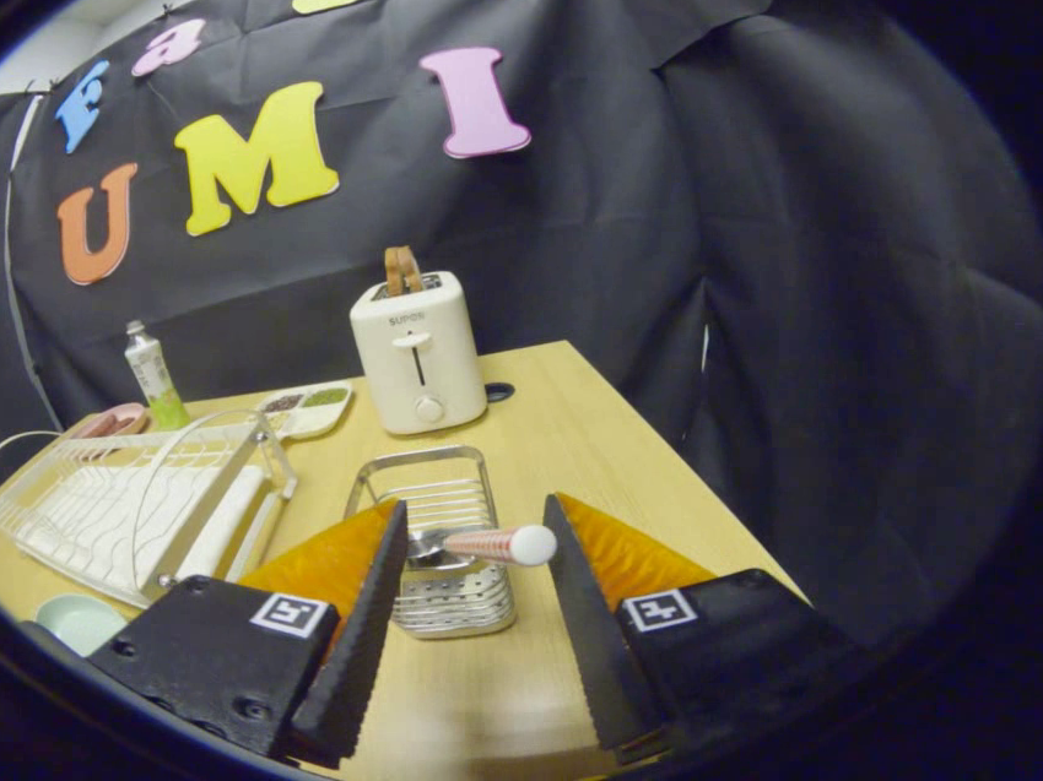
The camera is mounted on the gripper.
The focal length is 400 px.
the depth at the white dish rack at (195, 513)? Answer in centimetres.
18.9cm

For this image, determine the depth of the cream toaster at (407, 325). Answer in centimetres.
37.4cm

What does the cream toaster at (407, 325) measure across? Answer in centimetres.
11.8cm

